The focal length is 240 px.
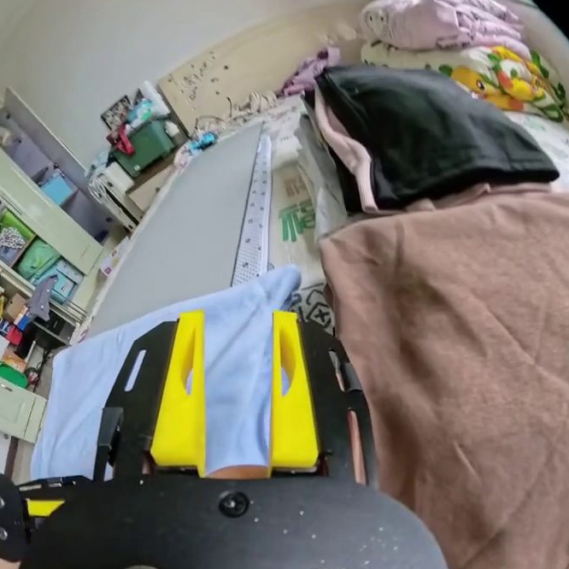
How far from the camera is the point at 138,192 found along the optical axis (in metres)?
1.76

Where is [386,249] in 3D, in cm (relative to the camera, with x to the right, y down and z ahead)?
(10.0, -3.5, 22.9)

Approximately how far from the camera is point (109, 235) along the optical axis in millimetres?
2538

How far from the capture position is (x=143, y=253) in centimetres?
66.4

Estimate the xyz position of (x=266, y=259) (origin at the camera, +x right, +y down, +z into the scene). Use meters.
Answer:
(-0.032, -0.045, 0.425)

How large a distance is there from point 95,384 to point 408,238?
1.835 feet

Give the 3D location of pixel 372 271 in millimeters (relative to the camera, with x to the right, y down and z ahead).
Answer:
(86, -14, 232)

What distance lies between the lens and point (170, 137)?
1799mm

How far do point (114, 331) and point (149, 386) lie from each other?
1.663 ft

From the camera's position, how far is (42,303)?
45.73 inches

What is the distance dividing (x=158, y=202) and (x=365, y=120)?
1041 mm

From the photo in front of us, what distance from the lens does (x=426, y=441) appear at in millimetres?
134

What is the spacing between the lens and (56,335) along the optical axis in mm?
1485

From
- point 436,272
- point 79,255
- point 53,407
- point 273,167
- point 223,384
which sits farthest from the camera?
point 79,255

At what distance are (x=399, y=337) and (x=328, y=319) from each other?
12.4cm

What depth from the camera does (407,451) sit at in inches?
5.50

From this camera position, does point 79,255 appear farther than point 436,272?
Yes

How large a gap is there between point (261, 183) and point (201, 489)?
0.69 metres

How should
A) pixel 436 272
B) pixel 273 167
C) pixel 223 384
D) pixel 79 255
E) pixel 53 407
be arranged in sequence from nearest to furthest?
pixel 436 272
pixel 223 384
pixel 53 407
pixel 273 167
pixel 79 255

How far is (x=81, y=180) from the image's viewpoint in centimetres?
205.4

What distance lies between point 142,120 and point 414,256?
2290 millimetres

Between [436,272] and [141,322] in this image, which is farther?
[141,322]

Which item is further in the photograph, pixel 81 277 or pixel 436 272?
pixel 81 277
